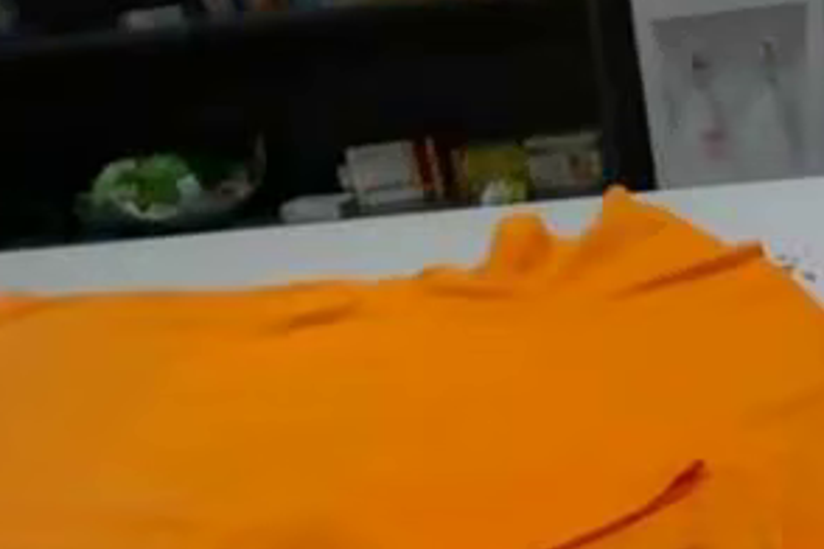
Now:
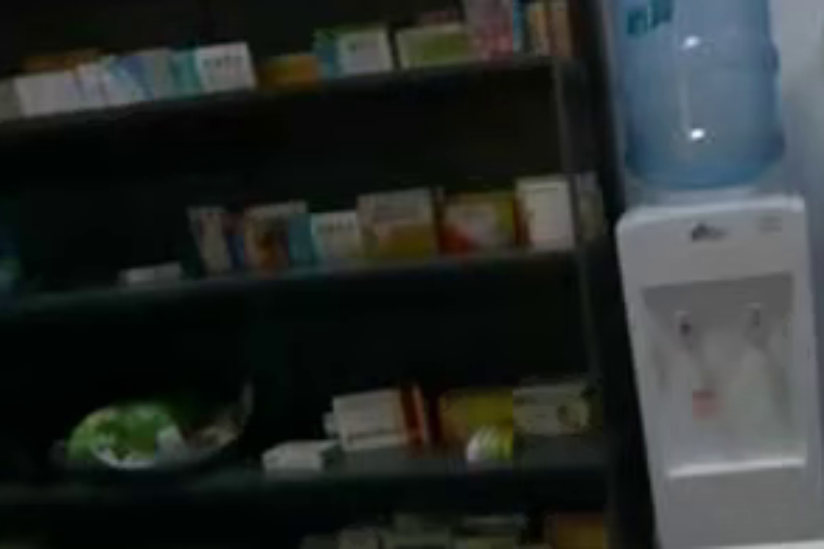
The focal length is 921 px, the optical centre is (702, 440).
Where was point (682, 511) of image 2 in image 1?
hidden
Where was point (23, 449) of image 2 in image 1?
[48, 201]
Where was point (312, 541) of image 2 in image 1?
hidden
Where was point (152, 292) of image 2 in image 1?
[154, 35]
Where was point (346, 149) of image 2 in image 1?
out of view
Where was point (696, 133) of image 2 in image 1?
out of view
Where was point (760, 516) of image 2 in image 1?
hidden
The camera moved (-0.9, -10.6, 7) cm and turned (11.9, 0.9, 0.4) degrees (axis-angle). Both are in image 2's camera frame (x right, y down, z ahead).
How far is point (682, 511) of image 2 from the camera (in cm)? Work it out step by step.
Match in image 1: hidden, so can't triangulate
Depth: about 158.8 cm
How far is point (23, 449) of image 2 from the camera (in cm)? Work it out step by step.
Match in image 1: (48, 201)
Lens distortion: too large to triangulate
Depth: about 188.4 cm
